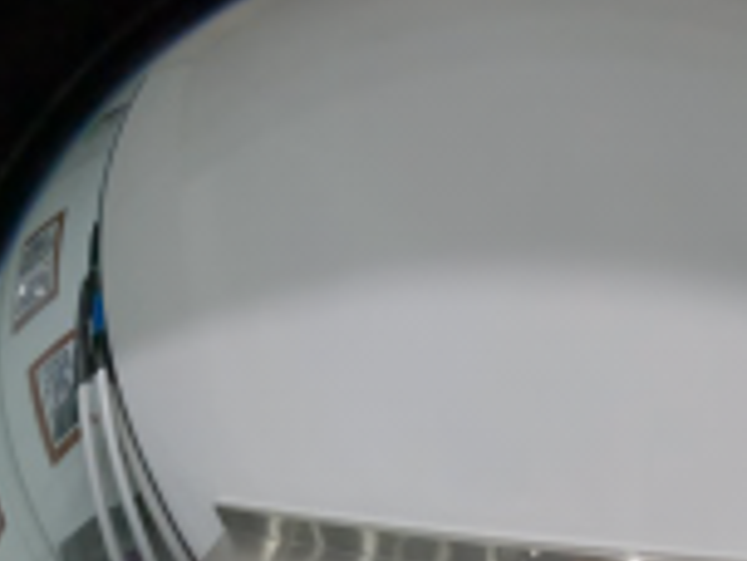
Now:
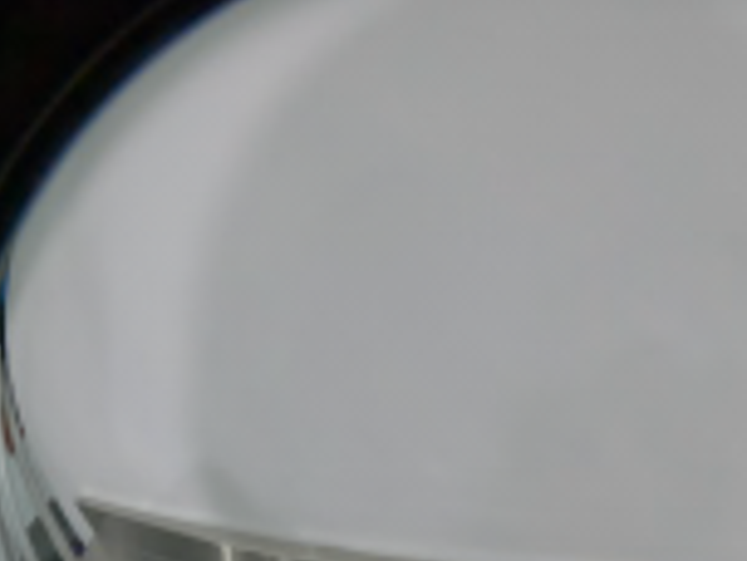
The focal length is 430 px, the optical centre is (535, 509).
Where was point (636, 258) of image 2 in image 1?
[554, 416]
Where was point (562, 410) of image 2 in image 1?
[534, 470]
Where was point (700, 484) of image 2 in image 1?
[594, 500]
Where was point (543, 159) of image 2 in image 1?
[520, 382]
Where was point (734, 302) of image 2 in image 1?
[593, 428]
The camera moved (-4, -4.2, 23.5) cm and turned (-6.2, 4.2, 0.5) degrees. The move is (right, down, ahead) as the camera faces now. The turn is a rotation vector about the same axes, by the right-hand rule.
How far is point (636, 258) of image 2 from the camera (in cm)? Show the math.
In image 1: (554, 416)
Lens distortion: too large to triangulate
Estimated depth ≈ 10.7 cm
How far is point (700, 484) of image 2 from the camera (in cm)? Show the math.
In image 1: (594, 500)
Lens distortion: too large to triangulate
Estimated depth ≈ 16.2 cm
